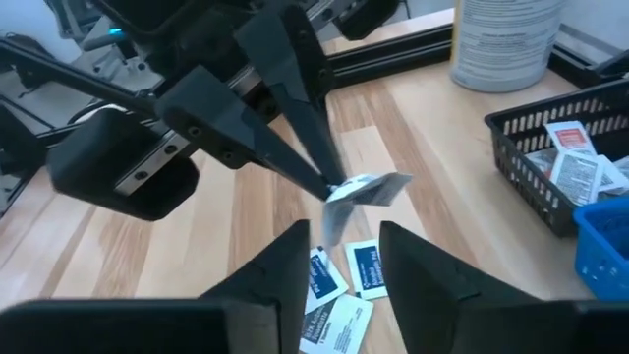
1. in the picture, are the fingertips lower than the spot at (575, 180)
yes
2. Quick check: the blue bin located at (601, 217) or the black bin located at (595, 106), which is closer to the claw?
the blue bin
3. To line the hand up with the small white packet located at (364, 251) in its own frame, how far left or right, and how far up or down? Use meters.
0.030 m to the right / 0.095 m down
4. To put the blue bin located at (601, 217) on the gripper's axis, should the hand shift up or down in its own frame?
down
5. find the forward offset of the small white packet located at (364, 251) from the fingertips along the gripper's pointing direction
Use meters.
0.132 m
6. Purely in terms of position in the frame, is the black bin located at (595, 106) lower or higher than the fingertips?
higher
